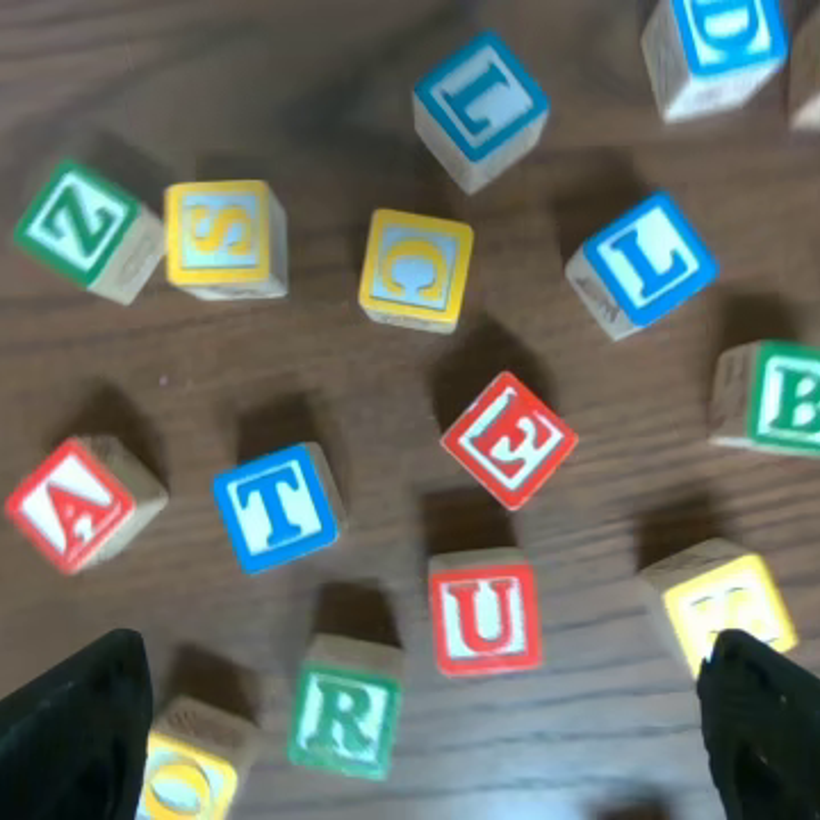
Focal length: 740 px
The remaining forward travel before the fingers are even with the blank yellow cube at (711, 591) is 9.8 centimeters.
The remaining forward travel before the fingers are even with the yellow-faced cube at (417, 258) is 14.3 centimeters.
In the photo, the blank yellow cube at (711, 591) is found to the right of the gripper.
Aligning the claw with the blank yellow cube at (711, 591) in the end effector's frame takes 8.5 centimeters right and 6.8 centimeters down.
